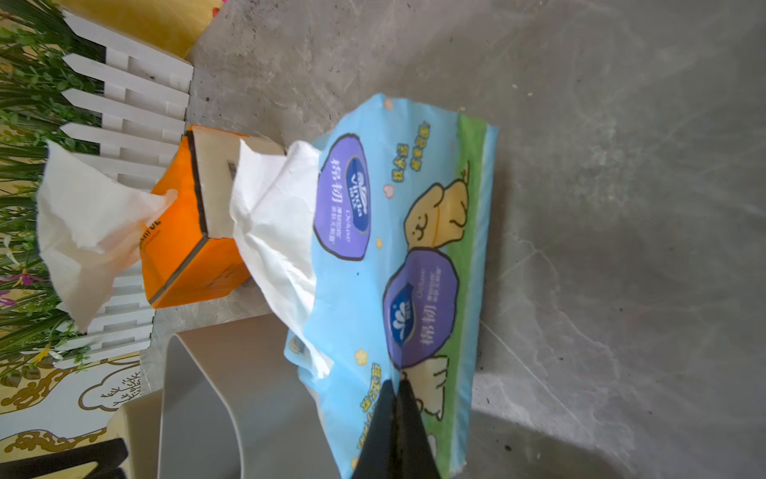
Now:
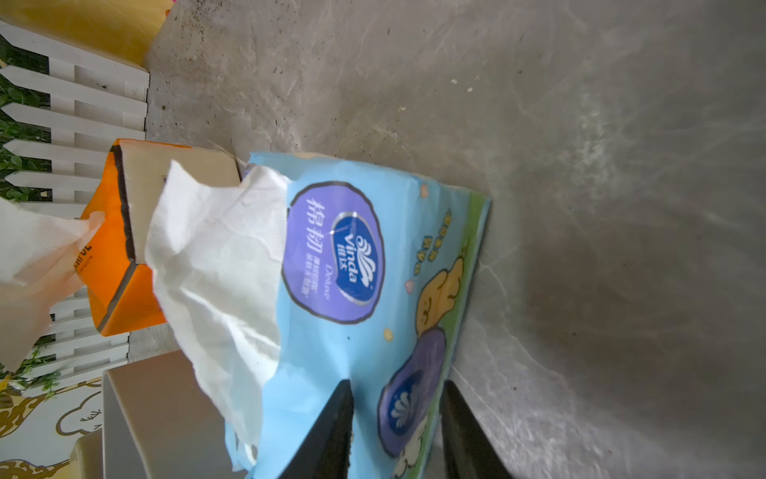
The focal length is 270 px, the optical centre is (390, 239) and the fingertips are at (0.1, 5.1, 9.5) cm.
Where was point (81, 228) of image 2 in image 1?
[159, 203]
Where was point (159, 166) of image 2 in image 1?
[225, 151]
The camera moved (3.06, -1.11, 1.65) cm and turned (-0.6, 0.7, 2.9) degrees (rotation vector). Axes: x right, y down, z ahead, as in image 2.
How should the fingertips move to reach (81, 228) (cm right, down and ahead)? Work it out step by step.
In image 1: (159, 203)
Lens distortion: small
With the camera's turn undone = (159, 203) rotated by (0.6, -0.7, -2.9) degrees = (151, 212)
Shift in x = 151 − 81 = 70 px
Pixels from centre = 151 − 390 = -239 px
Depth = (focal length × move right − pixels from centre × move ahead) ÷ shift = (270 × 3.06 − (-239) × 1.65) ÷ 70 = (826.2 − (-394.35)) ÷ 70 = 1220.55 ÷ 70 = 17.4 cm
Right of the camera = (x − centre x) × depth ÷ focal length = (81 − 390) × 17.4 ÷ 270 = -19.9 cm
Down from the camera = (y − centre y) × depth ÷ focal length = (228 − 239) × 17.4 ÷ 270 = -0.7 cm
Offset = (right, down, depth) − fingertips = (-19.9, -0.7, 17.4) − (0.1, 5.1, 9.5) = (-20.0, -5.8, 7.9) cm
Would the fingertips close on that exact spot? no
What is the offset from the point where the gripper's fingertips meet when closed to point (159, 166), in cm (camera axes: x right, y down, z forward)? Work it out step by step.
In image 1: (225, 151)
Lens distortion: small
With the camera's turn undone = (225, 151) rotated by (0.6, -0.7, -2.9) degrees = (215, 156)
Shift in x = 215 − 159 = 56 px
Pixels from centre = 215 − 390 = -175 px
Depth = (focal length × move right − pixels from centre × move ahead) ÷ shift = (270 × 3.06 − (-175) × 1.65) ÷ 56 = (826.2 − (-288.75)) ÷ 56 = 1114.95 ÷ 56 = 19.9 cm
Right of the camera ≈ -17.1 cm
Down from the camera ≈ -5.1 cm
Offset = (right, down, depth) − fingertips = (-17.1, -5.1, 19.9) − (0.1, 5.1, 9.5) = (-17.2, -10.2, 10.4) cm
Would the fingertips close on that exact spot? no
